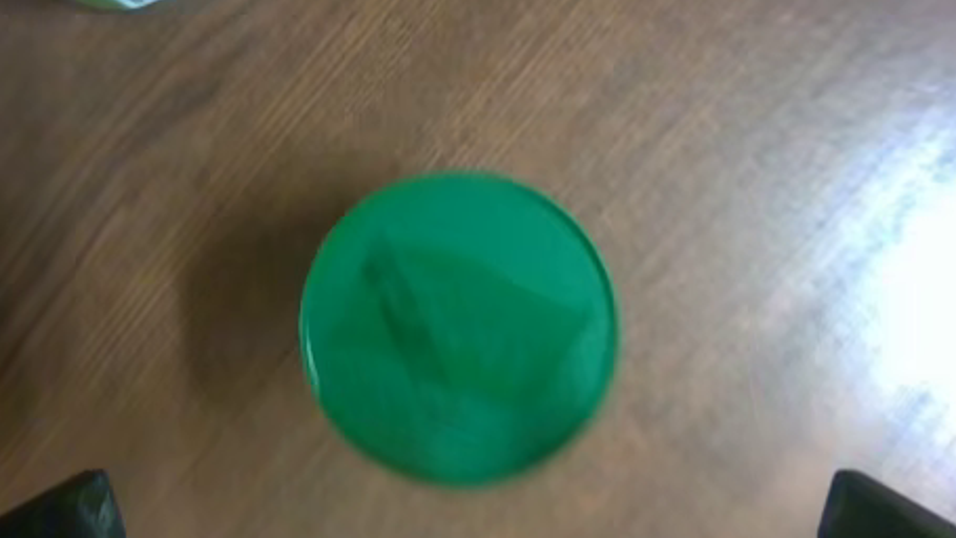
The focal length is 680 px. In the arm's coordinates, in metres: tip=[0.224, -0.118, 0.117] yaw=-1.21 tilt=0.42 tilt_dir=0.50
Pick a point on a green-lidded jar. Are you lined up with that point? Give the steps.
Green-lidded jar: pixel (459, 299)
Where the gripper would land: (486, 425)
Offset right in the image ≈ -0.005 m
Offset up in the image ≈ 0.026 m
Image right, in the arm's axes = (cos(yaw), sin(yaw)) = (cos(-1.21), sin(-1.21)) = (0.353, -0.936)
Image up, in the arm's axes = (-sin(yaw), cos(yaw)) = (0.936, 0.353)
Move = offset right × image right + offset up × image up = -0.005 × (0.353, -0.936) + 0.026 × (0.936, 0.353) = (0.023, 0.014) m
Goal = tip + move = (0.224, -0.118) + (0.023, 0.014) = (0.247, -0.104) m
Length of the move = √(0.023² + 0.014²) = 0.027 m
Lined up (within 0.02 m)? 0.027 ≥ 0.02, so no
